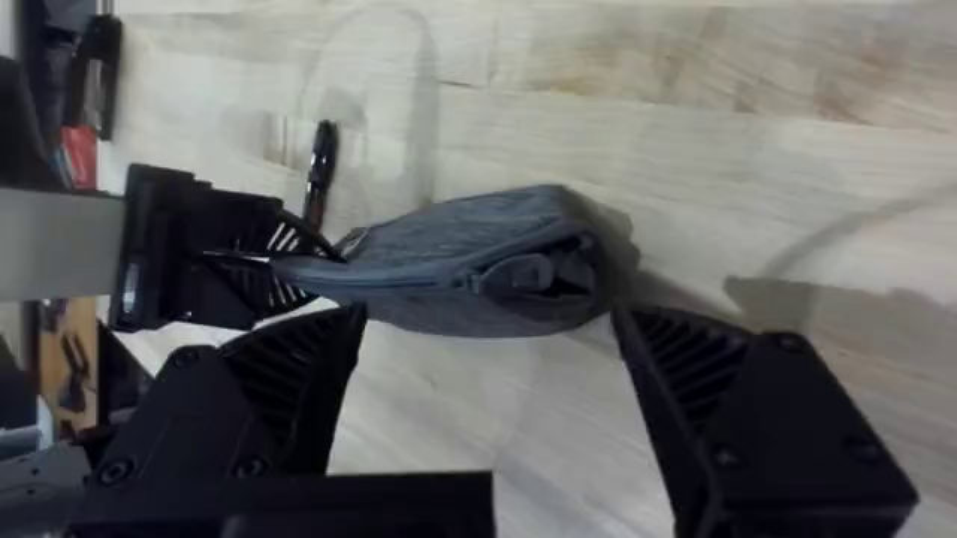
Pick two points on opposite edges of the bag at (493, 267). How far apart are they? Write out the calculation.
Real size ≈ 16.0 cm
Edge pixels: (327, 297), (602, 249)
Size in the image = √((602 - 327)² + (297 - 249)²) = 279 px
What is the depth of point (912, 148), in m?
0.213
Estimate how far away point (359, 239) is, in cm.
38.1
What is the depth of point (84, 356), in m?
1.566
